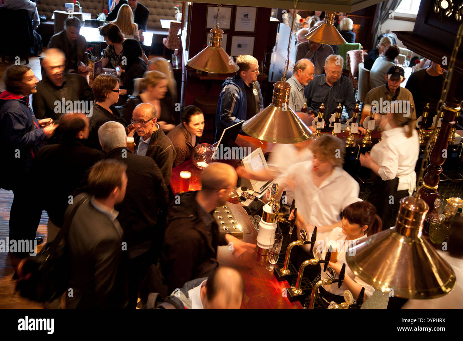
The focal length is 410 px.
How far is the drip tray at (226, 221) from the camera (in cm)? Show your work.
Opposite edges: (219, 206), (239, 239)
Physical span ~ 29.9 cm
Span in pixels = sqrt((239 - 219)**2 + (239 - 206)**2) = 39 px
Depth = focal length * physical span / span in pixels = 410 * 29.9 / 39 = 314.3 cm
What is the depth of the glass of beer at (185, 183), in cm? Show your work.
Opposite edges: (185, 170), (185, 192)
Physical span ~ 19.1 cm
Span in pixels = 192 - 170 = 22 px
Depth = focal length * physical span / span in pixels = 410 * 19.1 / 22 = 356.0 cm
